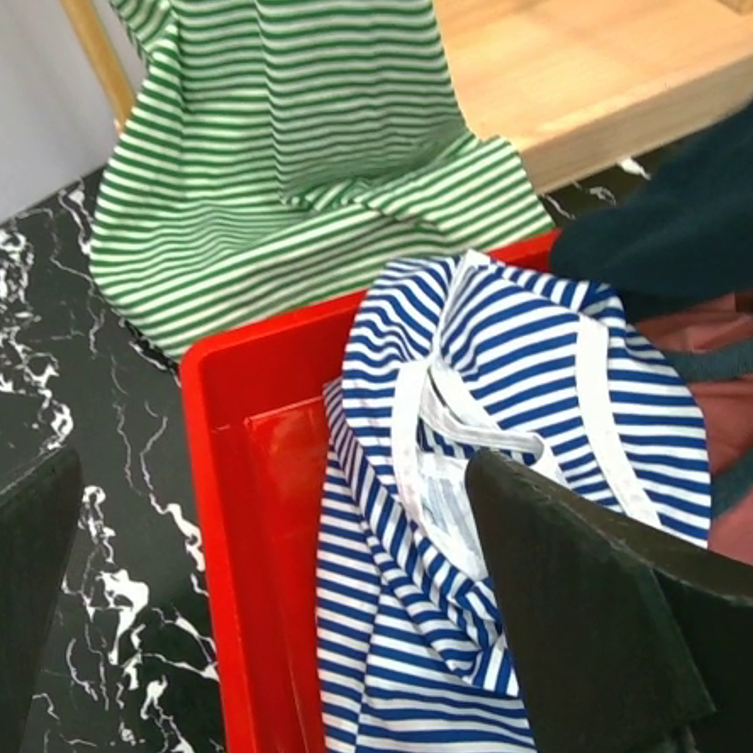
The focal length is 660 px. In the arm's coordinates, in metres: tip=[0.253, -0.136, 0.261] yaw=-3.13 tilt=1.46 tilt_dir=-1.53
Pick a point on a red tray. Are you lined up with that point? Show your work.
Red tray: at (255, 380)
Spot straight below the gripper: (380, 657)
Error right in the picture: about -0.069 m
Error up in the picture: about 0.170 m
Picture right, in the arm's axes = (cos(yaw), sin(yaw)) = (cos(-3.13), sin(-3.13)) = (-1.000, -0.012)
Picture up, in the arm's axes = (-sin(yaw), cos(yaw)) = (0.012, -1.000)
Move = error right * picture right + error up * picture up = -0.069 * (-1.000, -0.012) + 0.170 * (0.012, -1.000) = (0.071, -0.169) m
Goal = tip + move = (0.253, -0.136) + (0.071, -0.169) = (0.324, -0.305) m
Distance to move = sqrt(0.071^2 + (-0.169)^2) = 0.183 m
Lined up (within 0.02 m)? 0.183 >= 0.02, so no
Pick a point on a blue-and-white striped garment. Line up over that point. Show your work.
Blue-and-white striped garment: at (536, 350)
Spot straight below the gripper: (380, 657)
Error right in the picture: about 0.086 m
Error up in the picture: about 0.111 m
Picture right, in the arm's axes = (cos(yaw), sin(yaw)) = (cos(-3.13), sin(-3.13)) = (-1.000, -0.012)
Picture up, in the arm's axes = (-sin(yaw), cos(yaw)) = (0.012, -1.000)
Move = error right * picture right + error up * picture up = 0.086 * (-1.000, -0.012) + 0.111 * (0.012, -1.000) = (-0.085, -0.112) m
Goal = tip + move = (0.253, -0.136) + (-0.085, -0.112) = (0.168, -0.248) m
Distance to move = sqrt((-0.085)^2 + (-0.112)^2) = 0.141 m
Lined up to begin with (within 0.02 m)? 0.141 >= 0.02, so no
